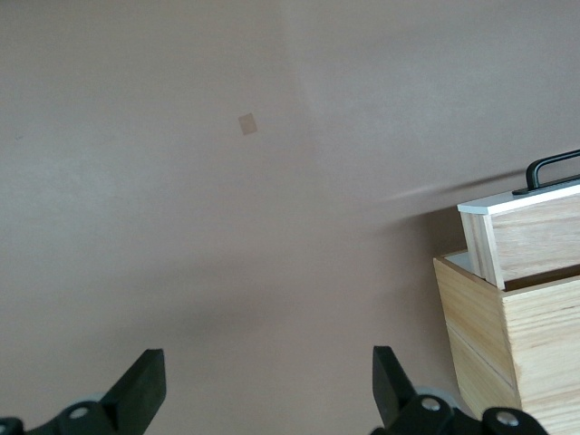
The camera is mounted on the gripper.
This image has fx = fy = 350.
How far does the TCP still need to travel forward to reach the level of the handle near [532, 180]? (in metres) 0.254 metres.
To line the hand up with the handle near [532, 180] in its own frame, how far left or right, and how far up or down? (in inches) Right by 11.5 inches, up by 3.5 inches.
